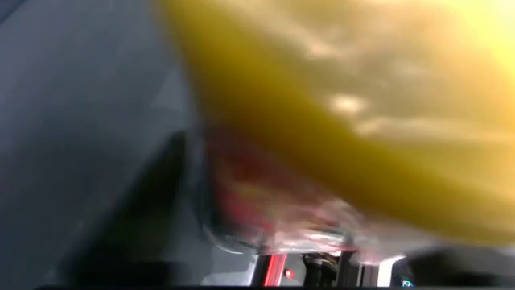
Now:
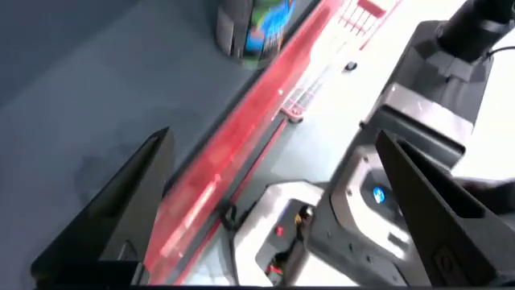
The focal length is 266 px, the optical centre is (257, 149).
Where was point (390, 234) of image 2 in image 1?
out of view
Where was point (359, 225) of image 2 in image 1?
out of view
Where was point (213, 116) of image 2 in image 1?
out of view
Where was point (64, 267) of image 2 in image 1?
on the gripper
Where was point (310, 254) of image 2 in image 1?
out of view
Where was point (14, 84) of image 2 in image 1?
out of view
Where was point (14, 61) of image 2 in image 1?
out of view
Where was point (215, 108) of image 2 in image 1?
out of view
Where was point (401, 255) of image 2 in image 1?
out of view
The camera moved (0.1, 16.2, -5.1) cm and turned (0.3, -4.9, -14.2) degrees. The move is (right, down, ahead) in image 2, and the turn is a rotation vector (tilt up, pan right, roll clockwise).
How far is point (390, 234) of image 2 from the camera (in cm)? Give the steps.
In image 1: out of view, so can't triangulate
Depth ≈ 34.1 cm
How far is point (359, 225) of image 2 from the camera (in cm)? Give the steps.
In image 1: out of view, so can't triangulate
Depth ≈ 34.2 cm
